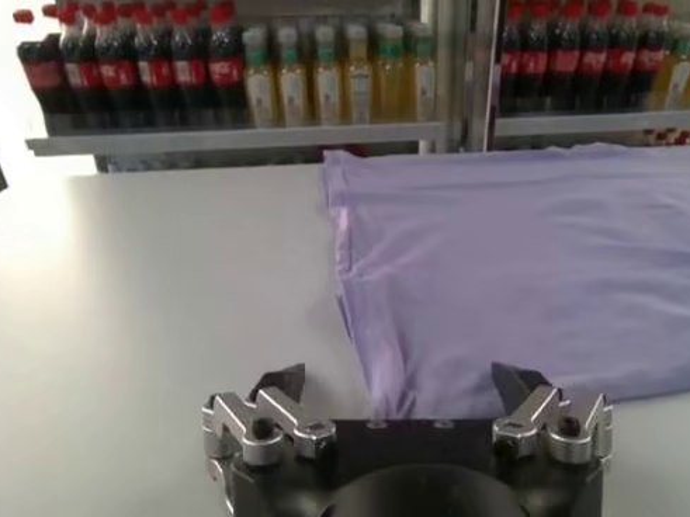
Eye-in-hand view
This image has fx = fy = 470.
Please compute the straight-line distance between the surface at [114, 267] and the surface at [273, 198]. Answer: 16 centimeters.
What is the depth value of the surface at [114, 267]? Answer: 35 centimeters.
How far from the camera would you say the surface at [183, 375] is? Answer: 24 centimeters.
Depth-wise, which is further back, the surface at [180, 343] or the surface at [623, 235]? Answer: The surface at [623, 235].
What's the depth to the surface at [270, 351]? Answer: 26 centimeters.
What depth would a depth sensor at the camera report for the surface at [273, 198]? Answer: 46 centimeters.
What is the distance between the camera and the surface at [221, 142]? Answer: 104 centimeters.
